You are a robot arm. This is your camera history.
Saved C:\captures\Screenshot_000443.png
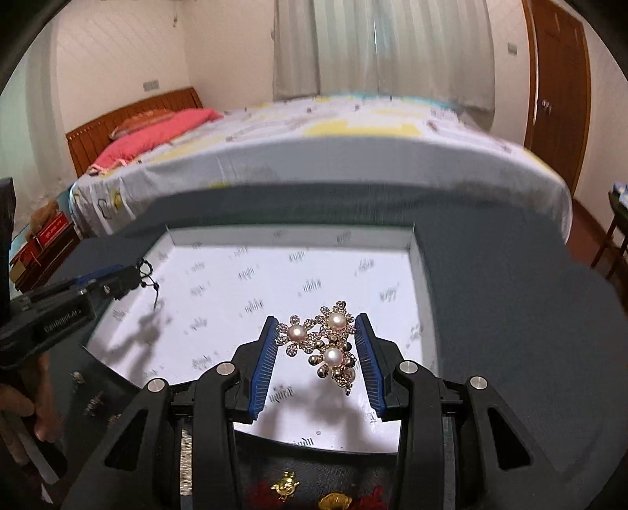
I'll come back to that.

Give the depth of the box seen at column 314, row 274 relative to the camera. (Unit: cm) 24.5 centimetres.
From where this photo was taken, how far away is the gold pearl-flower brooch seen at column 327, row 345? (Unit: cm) 11.5 centimetres.
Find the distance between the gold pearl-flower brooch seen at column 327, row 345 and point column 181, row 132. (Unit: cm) 149.7 centimetres.
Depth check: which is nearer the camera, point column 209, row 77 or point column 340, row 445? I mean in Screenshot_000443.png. Point column 340, row 445.
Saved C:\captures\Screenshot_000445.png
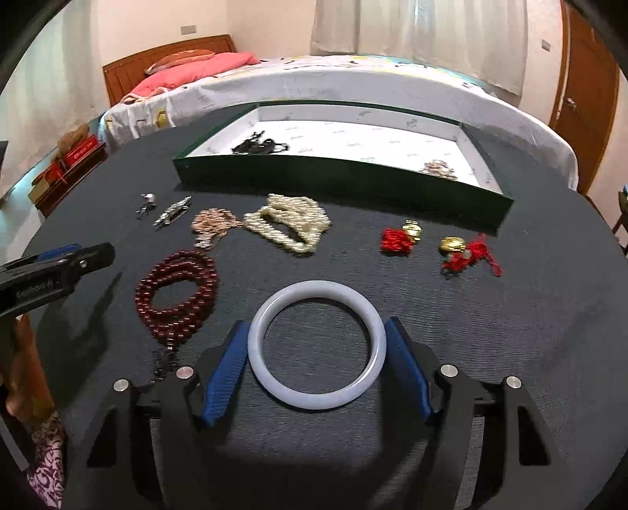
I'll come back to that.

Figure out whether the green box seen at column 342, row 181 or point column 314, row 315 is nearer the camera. Point column 314, row 315.
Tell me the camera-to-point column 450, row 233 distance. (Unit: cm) 16.7 centimetres.
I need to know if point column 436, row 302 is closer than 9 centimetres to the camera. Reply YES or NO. NO.
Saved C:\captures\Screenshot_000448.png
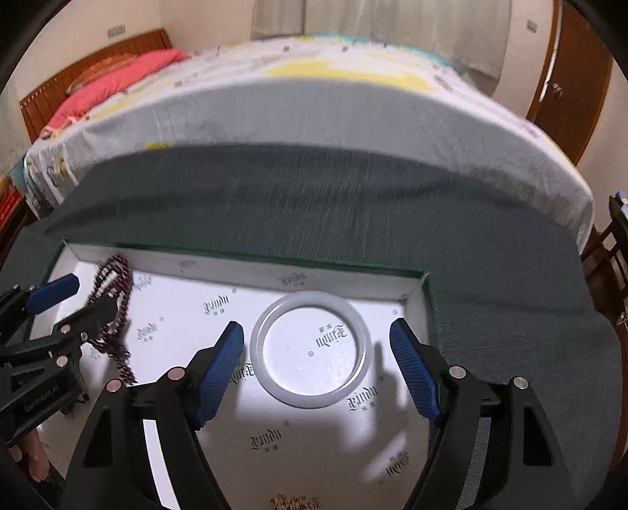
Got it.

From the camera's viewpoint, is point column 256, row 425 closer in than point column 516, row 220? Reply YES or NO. YES.
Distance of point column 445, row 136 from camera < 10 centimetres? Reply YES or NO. NO.
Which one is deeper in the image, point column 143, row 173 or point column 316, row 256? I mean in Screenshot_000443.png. Point column 143, row 173.
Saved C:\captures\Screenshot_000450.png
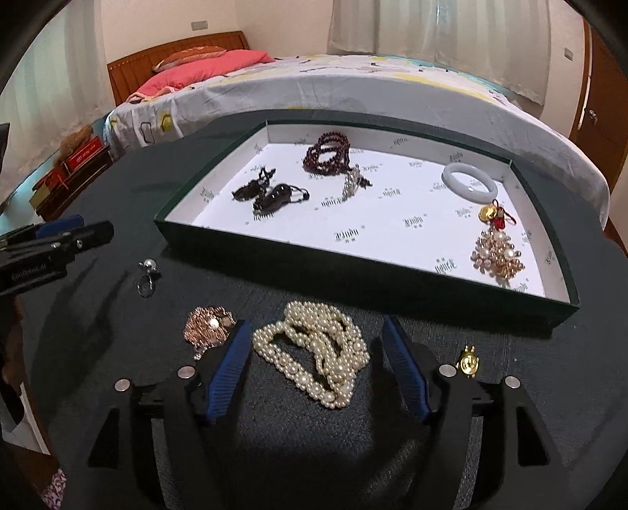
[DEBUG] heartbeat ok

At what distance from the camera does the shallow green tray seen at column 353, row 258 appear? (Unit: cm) 12.1 centimetres.
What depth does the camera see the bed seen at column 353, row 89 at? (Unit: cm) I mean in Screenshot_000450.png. 41.4 centimetres.
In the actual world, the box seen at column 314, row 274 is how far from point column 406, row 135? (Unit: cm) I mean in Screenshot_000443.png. 34.3 centimetres.
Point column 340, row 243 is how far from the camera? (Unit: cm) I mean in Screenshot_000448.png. 19.7 centimetres.
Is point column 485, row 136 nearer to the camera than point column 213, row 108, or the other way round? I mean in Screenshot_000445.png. Point column 485, row 136.
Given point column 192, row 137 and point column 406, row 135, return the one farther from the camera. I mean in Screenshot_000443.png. Point column 192, row 137.
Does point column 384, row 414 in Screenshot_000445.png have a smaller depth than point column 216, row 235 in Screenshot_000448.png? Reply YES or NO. YES.
